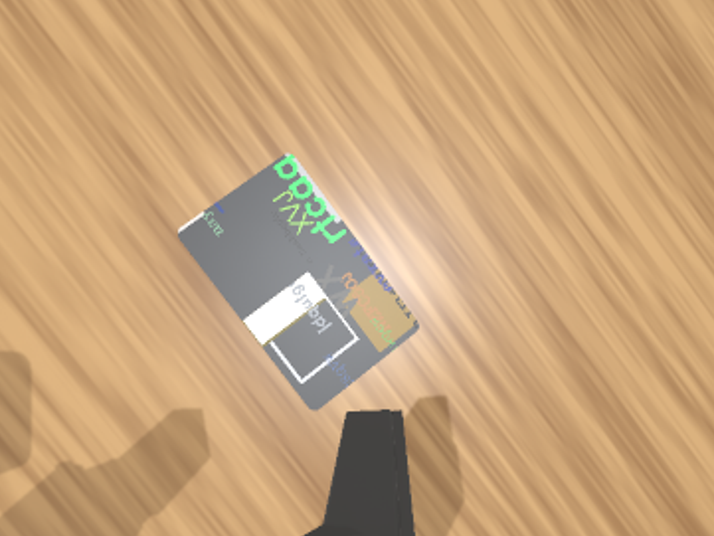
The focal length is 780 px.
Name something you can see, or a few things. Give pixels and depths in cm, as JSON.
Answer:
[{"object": "card", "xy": [299, 281], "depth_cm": 30.0}]

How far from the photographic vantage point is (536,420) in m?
0.313

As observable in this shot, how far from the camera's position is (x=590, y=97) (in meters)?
0.327

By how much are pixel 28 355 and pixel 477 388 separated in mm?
168

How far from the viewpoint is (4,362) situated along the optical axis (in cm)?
28.1

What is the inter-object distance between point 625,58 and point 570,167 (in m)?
0.055

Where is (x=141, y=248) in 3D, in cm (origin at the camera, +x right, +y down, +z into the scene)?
(-7.9, -0.7, 29.2)

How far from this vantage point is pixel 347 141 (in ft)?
1.010

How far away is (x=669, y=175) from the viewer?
0.331 meters

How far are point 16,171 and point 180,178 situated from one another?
57 mm

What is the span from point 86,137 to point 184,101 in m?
0.038

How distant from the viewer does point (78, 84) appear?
0.292m

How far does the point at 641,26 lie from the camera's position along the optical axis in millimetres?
334

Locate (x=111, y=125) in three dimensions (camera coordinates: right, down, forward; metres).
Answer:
(-0.091, -0.053, 0.293)

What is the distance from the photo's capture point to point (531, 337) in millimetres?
315
